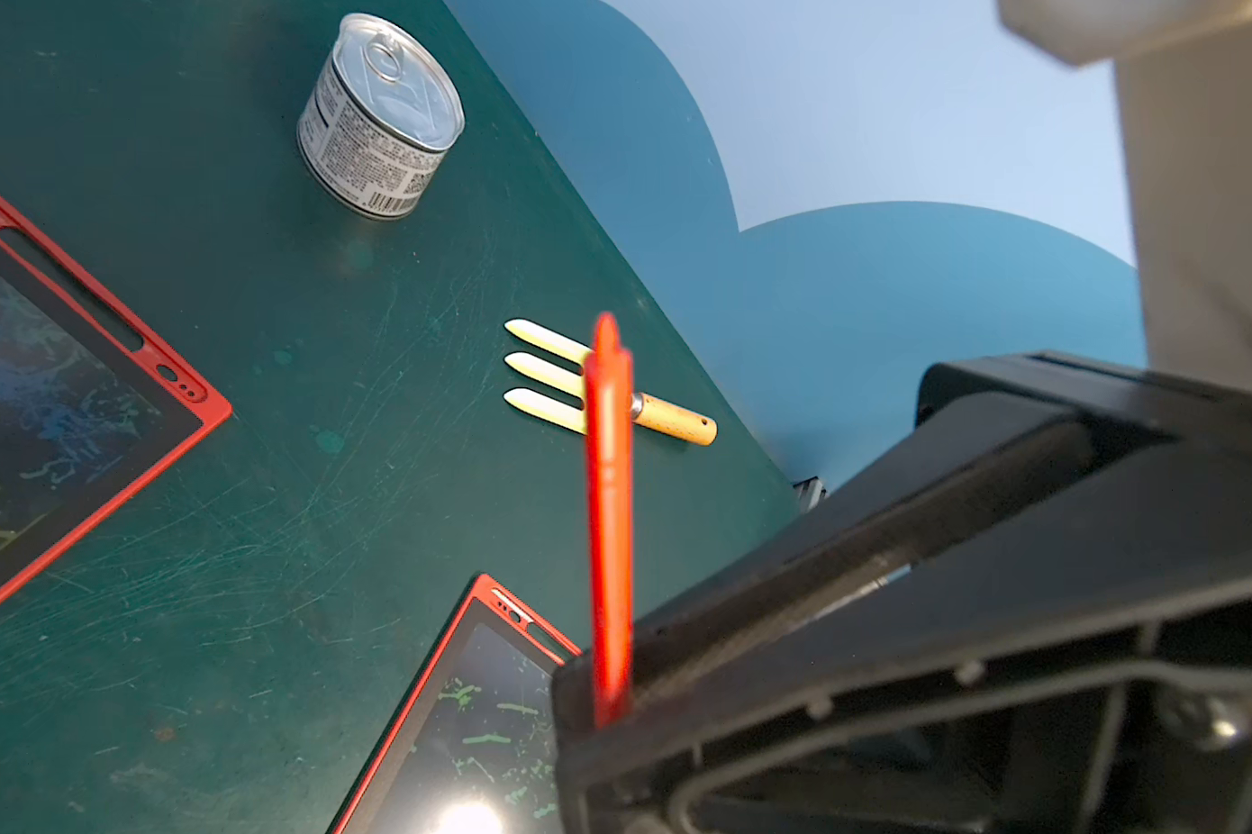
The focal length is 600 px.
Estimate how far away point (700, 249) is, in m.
0.544
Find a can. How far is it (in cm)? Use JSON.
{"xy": [382, 118], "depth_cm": 31.4}
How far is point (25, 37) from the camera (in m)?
0.269
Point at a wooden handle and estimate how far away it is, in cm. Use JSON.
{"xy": [664, 418], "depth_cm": 47.6}
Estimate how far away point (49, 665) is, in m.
0.214
